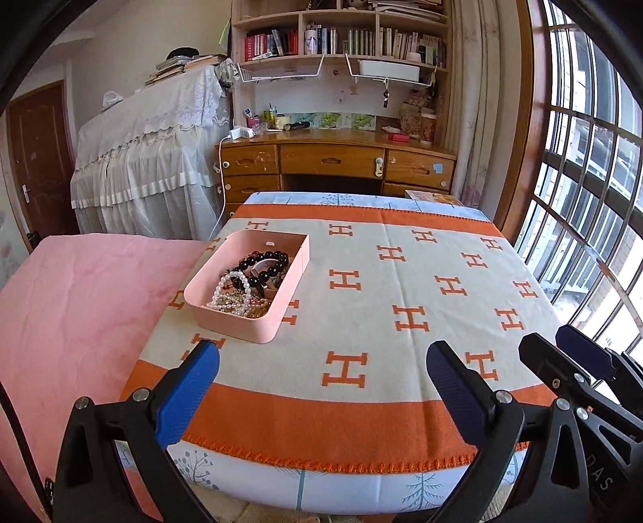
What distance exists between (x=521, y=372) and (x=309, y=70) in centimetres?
169.3

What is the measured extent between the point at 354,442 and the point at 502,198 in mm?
1059

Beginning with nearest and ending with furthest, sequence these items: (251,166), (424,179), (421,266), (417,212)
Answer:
(421,266) < (417,212) < (424,179) < (251,166)

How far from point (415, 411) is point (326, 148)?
1.071 metres

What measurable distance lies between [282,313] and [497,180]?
3.460 feet

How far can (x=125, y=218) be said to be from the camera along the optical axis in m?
1.223

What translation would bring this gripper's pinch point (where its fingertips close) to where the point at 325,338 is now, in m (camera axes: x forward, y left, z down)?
(0.160, -0.007, 0.044)

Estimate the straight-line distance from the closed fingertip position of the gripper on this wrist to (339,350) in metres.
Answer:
0.158

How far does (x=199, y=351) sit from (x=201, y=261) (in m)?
0.359

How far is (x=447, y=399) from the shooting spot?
8.5 centimetres

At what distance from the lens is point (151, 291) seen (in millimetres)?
535

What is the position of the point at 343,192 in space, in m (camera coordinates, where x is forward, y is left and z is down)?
(1.206, -0.118, -0.409)

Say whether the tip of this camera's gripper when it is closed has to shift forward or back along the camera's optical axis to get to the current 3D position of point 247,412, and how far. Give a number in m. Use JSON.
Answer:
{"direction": "forward", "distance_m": 0.086}

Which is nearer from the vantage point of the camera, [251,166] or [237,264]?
[237,264]

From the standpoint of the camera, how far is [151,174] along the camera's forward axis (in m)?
1.069

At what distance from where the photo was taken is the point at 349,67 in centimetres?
92.5

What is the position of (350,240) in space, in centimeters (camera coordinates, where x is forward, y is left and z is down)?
(45.8, -5.6, -6.1)

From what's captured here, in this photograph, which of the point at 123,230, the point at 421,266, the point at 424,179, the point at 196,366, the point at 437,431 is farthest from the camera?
the point at 123,230

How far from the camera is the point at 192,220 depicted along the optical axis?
1217 millimetres

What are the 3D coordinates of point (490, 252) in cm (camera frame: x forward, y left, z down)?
(43.3, -36.1, -4.3)

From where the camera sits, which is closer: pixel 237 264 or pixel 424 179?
pixel 237 264

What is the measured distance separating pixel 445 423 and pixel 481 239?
17.03 inches

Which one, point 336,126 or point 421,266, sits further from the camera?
point 336,126

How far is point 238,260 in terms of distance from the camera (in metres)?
0.406

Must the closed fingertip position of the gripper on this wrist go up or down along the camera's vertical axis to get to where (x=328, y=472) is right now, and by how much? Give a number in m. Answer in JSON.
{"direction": "down", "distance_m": 0.144}

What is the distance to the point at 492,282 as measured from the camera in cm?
36.3

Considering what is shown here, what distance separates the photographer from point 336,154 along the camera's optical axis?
1029mm
